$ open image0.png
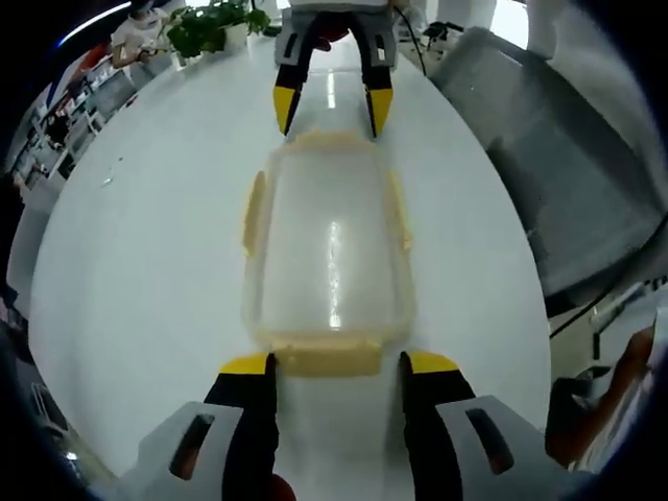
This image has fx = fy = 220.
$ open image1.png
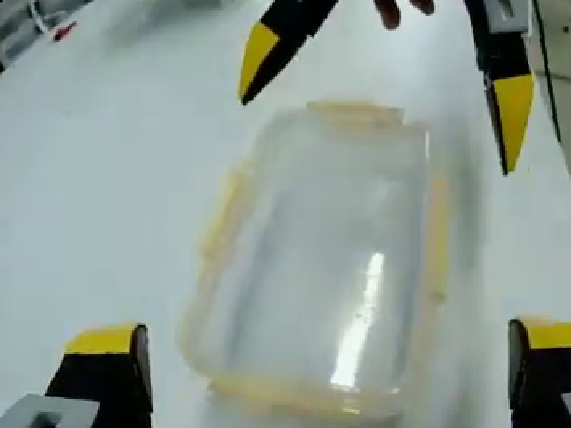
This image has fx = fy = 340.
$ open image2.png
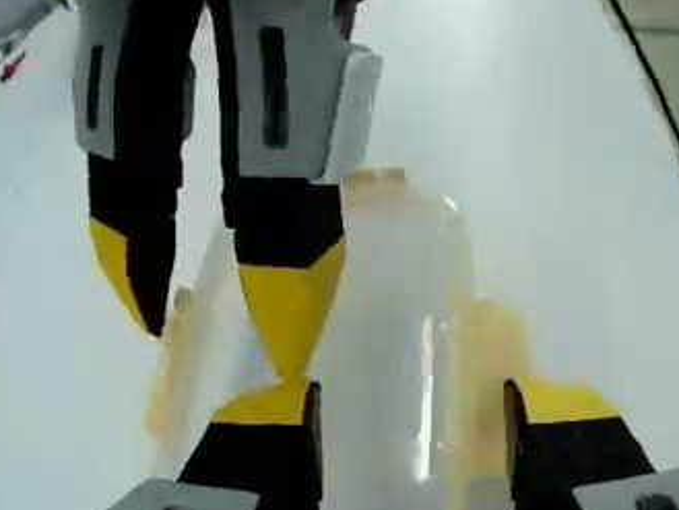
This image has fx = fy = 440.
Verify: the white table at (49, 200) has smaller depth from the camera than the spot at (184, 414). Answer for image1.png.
No
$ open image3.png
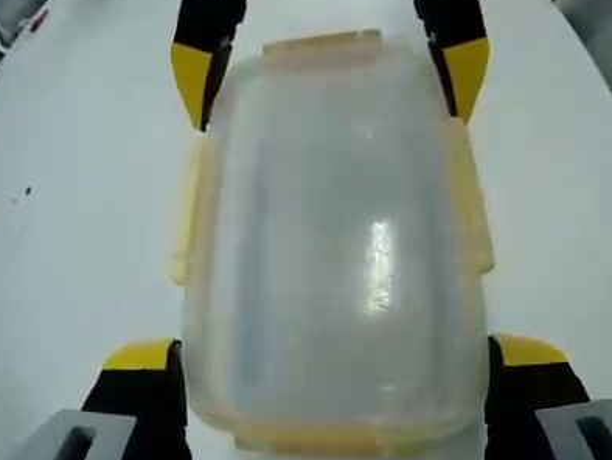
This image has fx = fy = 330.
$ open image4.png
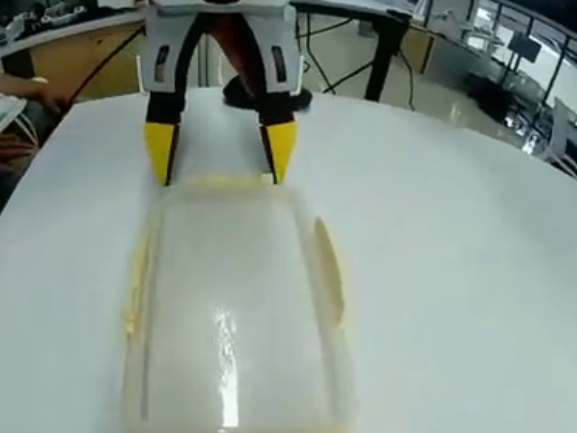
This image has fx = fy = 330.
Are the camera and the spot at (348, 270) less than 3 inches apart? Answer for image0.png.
No
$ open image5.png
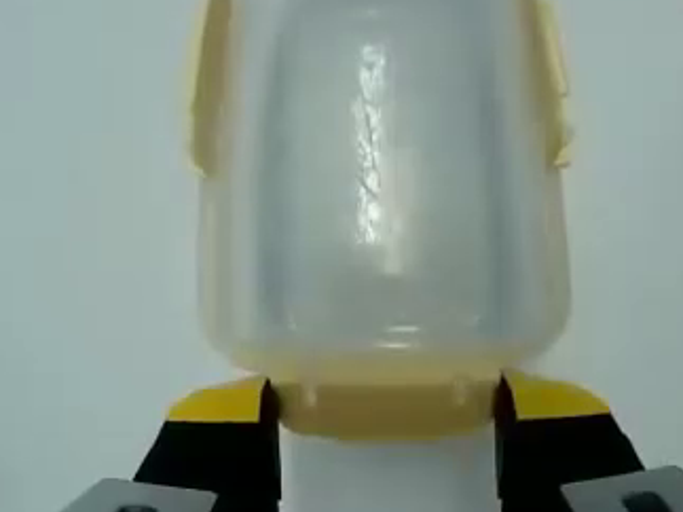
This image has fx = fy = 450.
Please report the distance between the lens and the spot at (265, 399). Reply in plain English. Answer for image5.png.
Roughly 4.2 inches.
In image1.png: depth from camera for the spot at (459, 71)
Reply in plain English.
The depth is 13.2 inches.
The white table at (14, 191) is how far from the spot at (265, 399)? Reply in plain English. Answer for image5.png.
It's about 9.4 inches.
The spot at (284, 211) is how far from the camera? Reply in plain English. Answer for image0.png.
Around 6.8 inches.
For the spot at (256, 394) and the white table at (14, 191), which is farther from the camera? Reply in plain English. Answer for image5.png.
Farther: the white table at (14, 191)
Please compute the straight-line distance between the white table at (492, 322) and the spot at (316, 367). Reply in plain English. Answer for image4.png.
Best guess: 5.9 inches.
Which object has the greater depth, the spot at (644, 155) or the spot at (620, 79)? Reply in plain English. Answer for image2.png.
The farther one is the spot at (620, 79).
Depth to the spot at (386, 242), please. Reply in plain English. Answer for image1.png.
That's 9.2 inches.
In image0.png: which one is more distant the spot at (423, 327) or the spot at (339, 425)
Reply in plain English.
The spot at (423, 327), by depth.
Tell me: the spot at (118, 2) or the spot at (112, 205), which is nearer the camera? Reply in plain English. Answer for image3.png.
The spot at (112, 205), by the look of it.
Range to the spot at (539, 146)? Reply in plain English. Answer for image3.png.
Close to 7.0 inches.
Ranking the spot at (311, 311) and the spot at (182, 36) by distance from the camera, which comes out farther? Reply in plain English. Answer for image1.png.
The spot at (182, 36) is farther.
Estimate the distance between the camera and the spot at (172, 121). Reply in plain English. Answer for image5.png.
Roughly 8.6 inches.
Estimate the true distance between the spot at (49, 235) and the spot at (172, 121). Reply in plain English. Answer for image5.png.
That's roughly 4.0 inches.
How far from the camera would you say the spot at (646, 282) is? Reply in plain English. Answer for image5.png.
7.1 inches.
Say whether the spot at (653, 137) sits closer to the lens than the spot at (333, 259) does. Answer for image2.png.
No
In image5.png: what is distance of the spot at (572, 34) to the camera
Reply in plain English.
Its depth is about 7.7 inches.
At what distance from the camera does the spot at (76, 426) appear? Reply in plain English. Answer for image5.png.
Approximately 8.3 inches.
